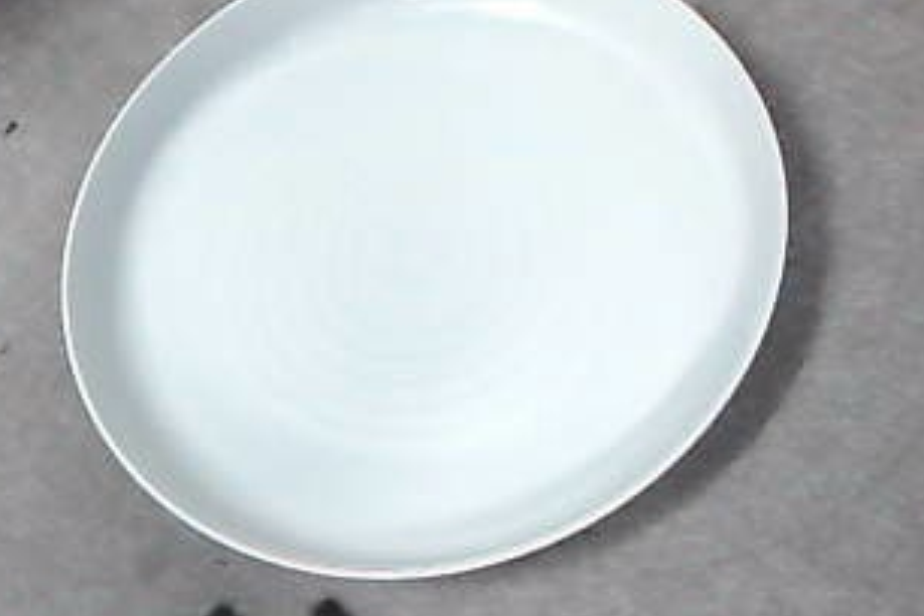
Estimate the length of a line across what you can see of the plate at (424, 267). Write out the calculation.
Real span ≈ 18.4 cm
Edges: (64, 256), (783, 256)
Span in the image = 783 − 64 = 719 px
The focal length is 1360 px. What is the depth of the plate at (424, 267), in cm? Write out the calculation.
Distance = focal length × real span ÷ span in the image = 1360 × 18.4 ÷ 719 = 34.8 cm
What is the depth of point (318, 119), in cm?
38.4
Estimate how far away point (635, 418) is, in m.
0.320
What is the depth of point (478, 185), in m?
0.361
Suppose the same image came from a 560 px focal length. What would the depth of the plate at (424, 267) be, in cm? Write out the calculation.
Distance = focal length × real span ÷ span in the image = 560 × 18.4 ÷ 719 = 14.3 cm
